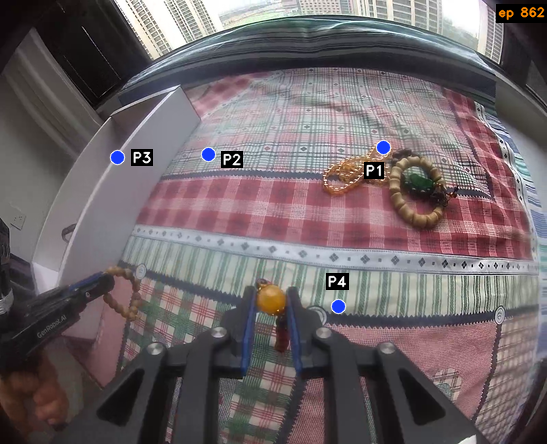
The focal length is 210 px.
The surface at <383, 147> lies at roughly twenty-four centimetres from the camera.
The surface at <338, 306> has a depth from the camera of nineteen centimetres.
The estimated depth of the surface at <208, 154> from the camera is thirty-two centimetres.
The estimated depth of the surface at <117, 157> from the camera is twenty-four centimetres.
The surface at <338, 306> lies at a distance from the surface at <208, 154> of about thirty centimetres.
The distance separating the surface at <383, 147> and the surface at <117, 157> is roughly thirty-nine centimetres.
